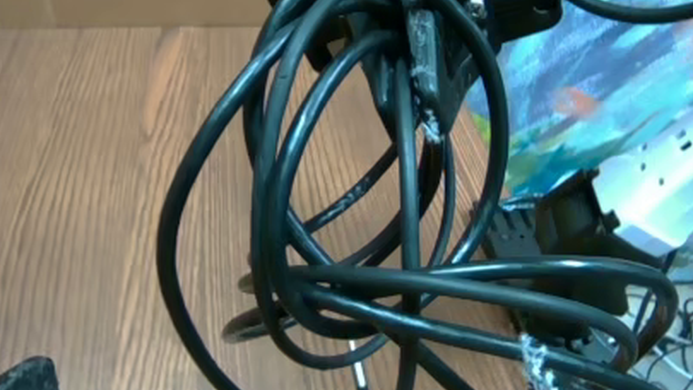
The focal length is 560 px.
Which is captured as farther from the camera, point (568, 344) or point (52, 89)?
point (52, 89)

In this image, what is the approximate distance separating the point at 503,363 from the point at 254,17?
61.1 centimetres

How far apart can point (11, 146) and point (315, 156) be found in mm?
362

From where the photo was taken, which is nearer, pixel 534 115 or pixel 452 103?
pixel 452 103

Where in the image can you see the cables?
(440,283)

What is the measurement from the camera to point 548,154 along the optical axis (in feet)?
3.982

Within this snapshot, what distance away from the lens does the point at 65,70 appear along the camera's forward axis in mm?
737

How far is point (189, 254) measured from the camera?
553 mm

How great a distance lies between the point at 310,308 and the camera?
0.130 meters

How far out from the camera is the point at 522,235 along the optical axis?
583 millimetres

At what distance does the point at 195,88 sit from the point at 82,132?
0.160 m

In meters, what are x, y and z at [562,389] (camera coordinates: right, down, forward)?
(0.033, 0.030, 0.088)

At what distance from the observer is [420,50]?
0.469ft

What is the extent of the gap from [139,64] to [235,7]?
171mm

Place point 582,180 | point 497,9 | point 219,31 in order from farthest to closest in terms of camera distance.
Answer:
point 219,31, point 582,180, point 497,9

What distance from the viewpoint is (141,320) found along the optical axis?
1.625 ft

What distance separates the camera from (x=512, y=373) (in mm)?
505

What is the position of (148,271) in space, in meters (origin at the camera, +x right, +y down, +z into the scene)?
(-0.195, 0.075, 0.532)
